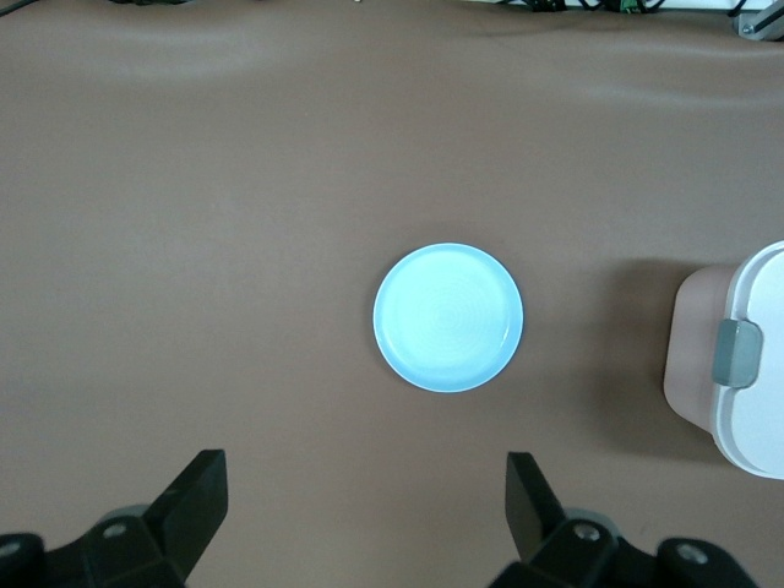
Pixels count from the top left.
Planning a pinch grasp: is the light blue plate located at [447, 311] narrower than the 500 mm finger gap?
yes
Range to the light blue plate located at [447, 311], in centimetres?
60.4
